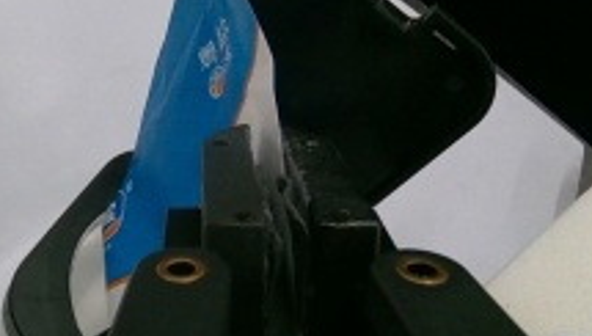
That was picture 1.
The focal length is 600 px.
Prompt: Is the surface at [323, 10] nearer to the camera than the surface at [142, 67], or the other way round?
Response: surface at [323, 10]

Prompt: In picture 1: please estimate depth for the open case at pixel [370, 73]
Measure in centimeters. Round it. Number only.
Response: 17

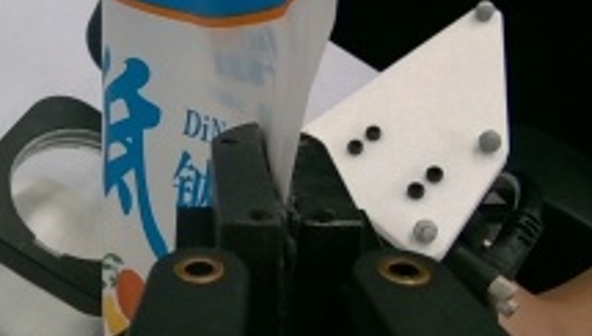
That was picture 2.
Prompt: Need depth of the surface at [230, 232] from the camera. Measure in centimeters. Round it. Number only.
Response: 8

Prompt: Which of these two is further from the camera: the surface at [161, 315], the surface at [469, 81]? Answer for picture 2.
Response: surface at [469, 81]

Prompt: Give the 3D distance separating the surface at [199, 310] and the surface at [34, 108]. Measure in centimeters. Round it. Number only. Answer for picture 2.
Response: 18

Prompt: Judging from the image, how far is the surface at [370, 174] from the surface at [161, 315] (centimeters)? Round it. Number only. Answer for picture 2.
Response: 10

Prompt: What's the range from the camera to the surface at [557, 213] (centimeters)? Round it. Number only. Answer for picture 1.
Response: 42

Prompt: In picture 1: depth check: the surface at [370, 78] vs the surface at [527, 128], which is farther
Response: surface at [527, 128]

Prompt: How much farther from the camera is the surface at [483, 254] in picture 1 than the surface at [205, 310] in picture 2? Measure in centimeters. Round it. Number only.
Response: 30

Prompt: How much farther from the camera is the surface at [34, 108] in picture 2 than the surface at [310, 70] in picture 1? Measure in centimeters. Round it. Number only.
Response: 5

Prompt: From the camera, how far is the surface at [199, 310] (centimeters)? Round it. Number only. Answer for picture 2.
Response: 7

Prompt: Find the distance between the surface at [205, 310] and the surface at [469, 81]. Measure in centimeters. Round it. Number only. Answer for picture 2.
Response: 13

